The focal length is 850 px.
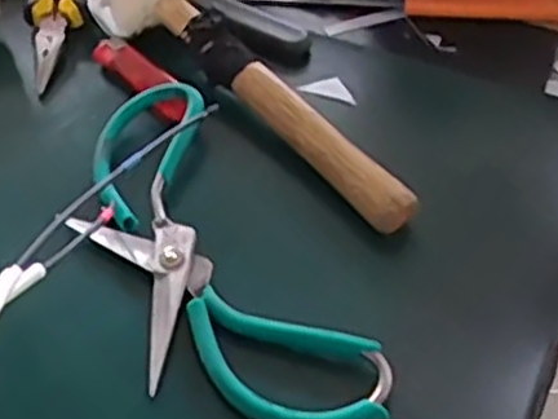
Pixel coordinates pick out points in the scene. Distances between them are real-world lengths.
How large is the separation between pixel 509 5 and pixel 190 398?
34.7cm

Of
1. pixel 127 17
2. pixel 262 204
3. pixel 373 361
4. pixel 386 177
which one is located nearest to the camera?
pixel 373 361

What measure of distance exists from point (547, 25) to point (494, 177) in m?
0.148

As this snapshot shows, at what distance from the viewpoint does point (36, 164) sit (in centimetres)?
47.9

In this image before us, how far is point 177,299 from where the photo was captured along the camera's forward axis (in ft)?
1.314

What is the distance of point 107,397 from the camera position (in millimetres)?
379

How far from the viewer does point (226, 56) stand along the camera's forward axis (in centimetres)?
50.0

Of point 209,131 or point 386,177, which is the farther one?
point 209,131

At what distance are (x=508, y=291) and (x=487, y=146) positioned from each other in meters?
0.096

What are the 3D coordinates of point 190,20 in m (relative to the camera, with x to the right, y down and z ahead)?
(-0.054, -0.117, 0.520)

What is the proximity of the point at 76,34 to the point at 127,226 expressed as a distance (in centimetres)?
18.5

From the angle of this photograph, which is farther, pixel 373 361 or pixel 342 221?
pixel 342 221

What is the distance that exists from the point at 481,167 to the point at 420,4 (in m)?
0.152

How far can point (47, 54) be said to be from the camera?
536mm

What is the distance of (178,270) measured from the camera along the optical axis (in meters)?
0.410

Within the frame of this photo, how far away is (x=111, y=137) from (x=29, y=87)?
0.290ft

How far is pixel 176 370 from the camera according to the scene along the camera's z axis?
383 millimetres

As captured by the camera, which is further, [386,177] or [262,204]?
[262,204]

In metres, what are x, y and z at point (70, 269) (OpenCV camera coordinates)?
(-0.105, 0.030, 0.426)

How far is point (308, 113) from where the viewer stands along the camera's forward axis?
1.532ft

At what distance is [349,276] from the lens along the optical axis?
44.2 cm

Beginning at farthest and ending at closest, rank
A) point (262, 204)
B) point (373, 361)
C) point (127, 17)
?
point (127, 17) → point (262, 204) → point (373, 361)

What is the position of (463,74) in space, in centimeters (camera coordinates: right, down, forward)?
(11.3, -8.3, 52.8)
